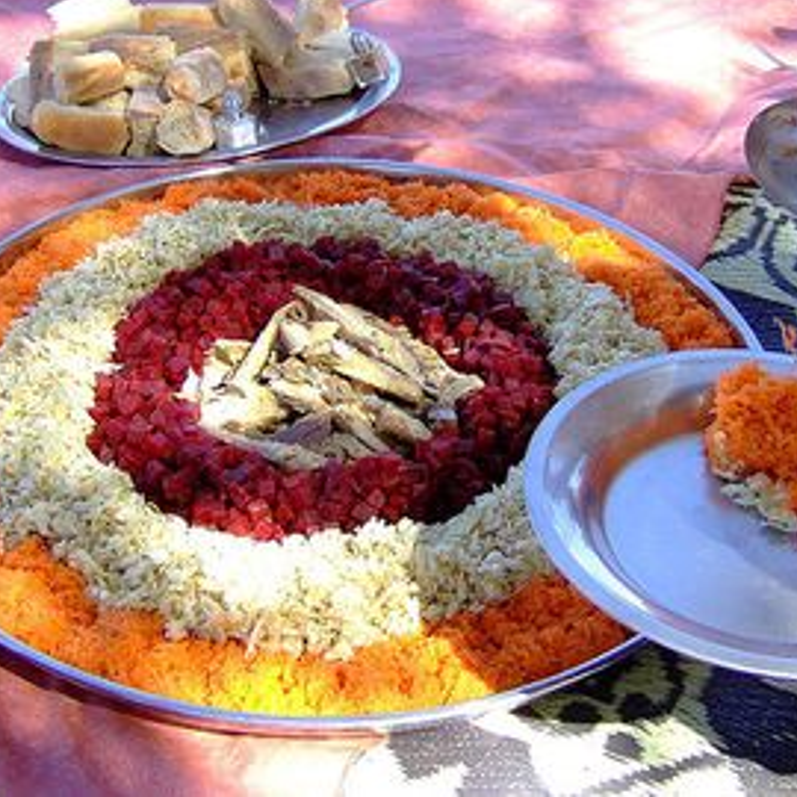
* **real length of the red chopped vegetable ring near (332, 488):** 34 cm
